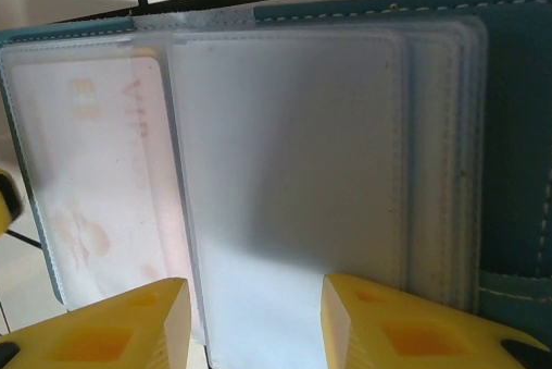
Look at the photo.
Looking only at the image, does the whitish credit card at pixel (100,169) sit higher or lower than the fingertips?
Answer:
Higher
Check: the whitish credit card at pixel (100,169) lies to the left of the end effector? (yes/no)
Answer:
Yes
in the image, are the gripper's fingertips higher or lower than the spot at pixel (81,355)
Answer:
Higher
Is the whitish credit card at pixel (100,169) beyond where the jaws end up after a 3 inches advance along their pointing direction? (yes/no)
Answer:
No
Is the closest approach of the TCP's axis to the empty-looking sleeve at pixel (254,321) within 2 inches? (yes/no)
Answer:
Yes
